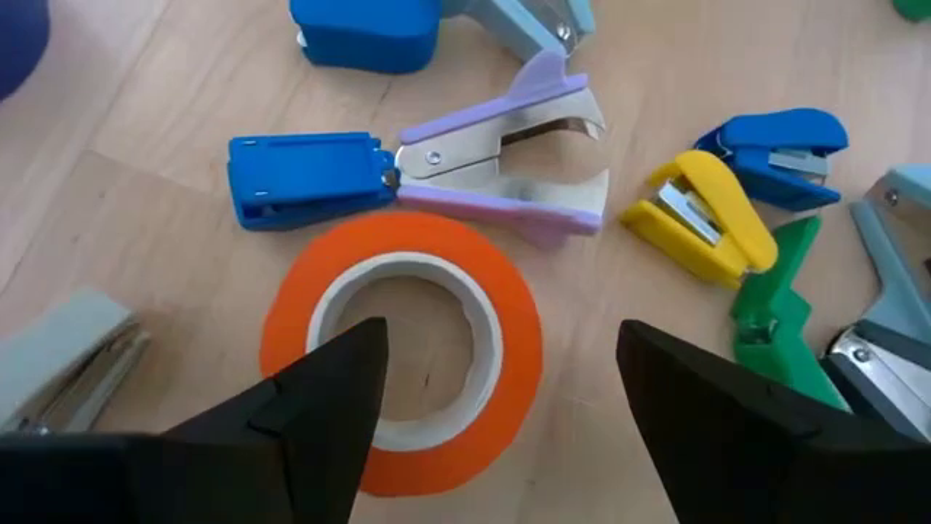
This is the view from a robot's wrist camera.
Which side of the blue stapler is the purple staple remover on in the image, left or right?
Right

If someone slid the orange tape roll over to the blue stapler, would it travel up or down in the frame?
Up

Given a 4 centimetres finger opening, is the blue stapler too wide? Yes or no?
No

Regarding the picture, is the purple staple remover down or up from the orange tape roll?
Up

